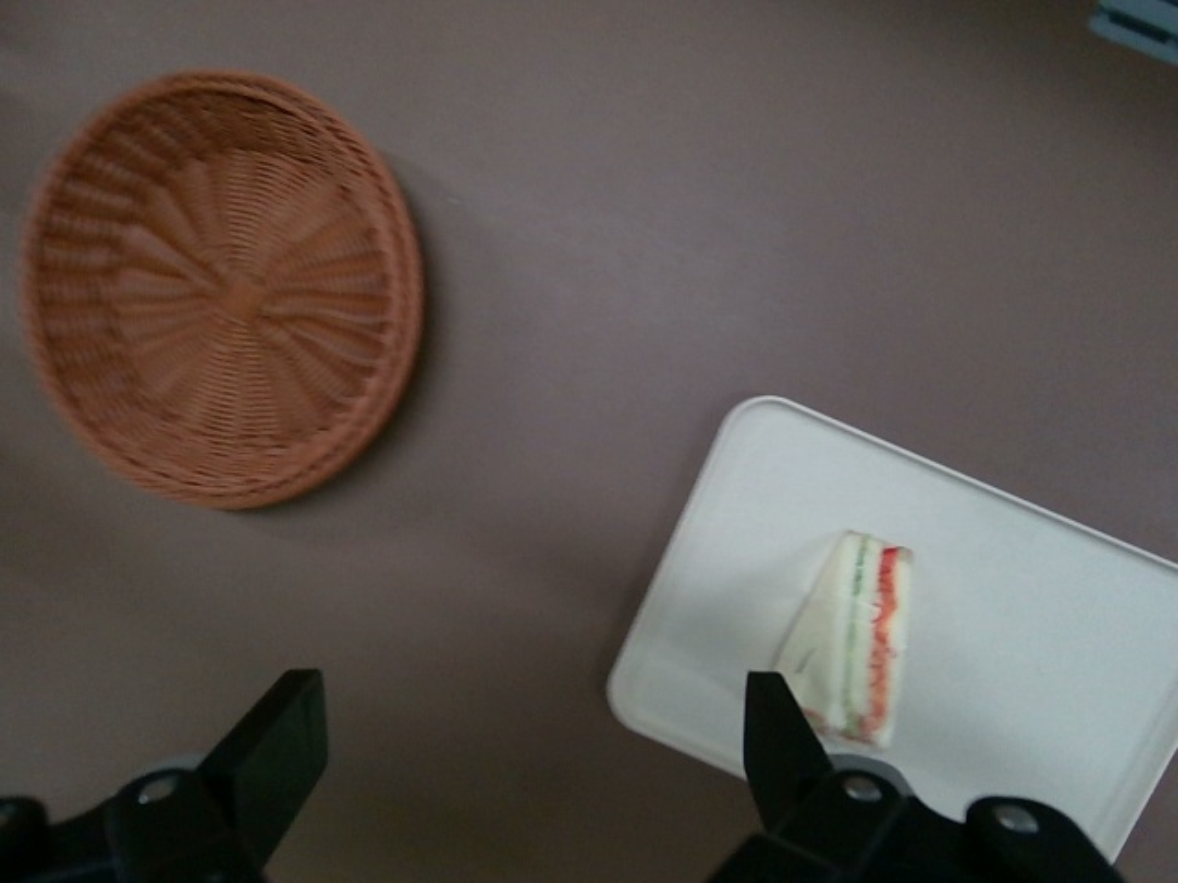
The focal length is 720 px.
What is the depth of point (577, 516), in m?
0.525
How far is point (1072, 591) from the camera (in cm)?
49.2
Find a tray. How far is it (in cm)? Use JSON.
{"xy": [1031, 589], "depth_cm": 49.4}
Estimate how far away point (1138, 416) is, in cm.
48.3
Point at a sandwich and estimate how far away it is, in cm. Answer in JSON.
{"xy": [858, 635], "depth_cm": 50.1}
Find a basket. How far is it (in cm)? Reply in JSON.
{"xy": [221, 286], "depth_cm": 52.2}
